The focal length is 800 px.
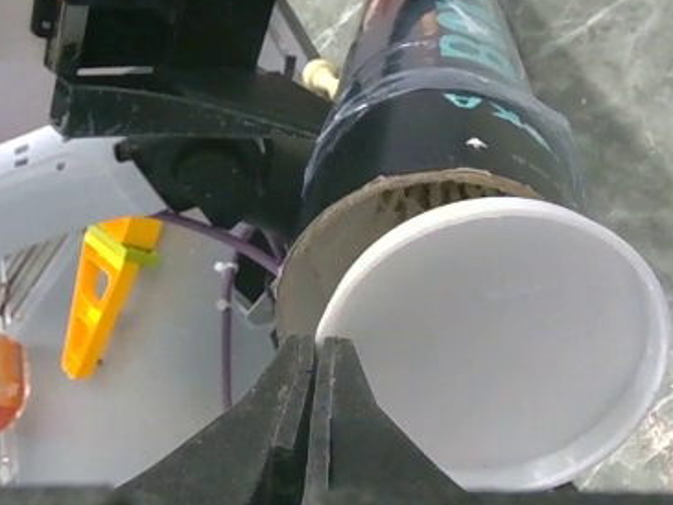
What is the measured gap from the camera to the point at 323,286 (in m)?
0.160

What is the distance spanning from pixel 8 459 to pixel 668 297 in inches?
27.51

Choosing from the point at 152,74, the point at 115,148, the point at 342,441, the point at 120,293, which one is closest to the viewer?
the point at 342,441

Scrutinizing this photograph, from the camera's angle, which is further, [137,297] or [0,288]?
[0,288]

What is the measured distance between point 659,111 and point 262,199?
22.5 cm

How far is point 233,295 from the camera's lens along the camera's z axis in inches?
23.53

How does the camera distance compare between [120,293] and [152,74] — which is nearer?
[152,74]

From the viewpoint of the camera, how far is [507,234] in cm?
13.8

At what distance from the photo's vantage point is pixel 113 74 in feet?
1.021

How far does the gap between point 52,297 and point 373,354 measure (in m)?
0.767

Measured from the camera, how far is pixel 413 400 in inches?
5.95

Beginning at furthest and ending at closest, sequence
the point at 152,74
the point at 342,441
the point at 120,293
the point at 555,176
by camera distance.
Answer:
1. the point at 120,293
2. the point at 152,74
3. the point at 555,176
4. the point at 342,441

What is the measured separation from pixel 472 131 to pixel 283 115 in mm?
148

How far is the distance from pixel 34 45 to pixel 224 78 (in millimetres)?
73

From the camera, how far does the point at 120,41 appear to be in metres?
0.304

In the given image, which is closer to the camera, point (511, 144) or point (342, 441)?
point (342, 441)

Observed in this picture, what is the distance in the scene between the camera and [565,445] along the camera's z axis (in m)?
0.155

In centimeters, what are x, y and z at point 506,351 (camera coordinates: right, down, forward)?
(3.1, 1.8, 14.7)

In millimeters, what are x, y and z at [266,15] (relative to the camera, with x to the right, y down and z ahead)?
(-29, -100, 337)

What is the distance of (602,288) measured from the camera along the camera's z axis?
141 mm

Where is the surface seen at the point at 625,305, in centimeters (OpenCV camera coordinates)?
(5.2, 0.9, 14.2)

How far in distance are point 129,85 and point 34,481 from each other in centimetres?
58.6

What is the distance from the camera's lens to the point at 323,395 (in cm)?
11.1
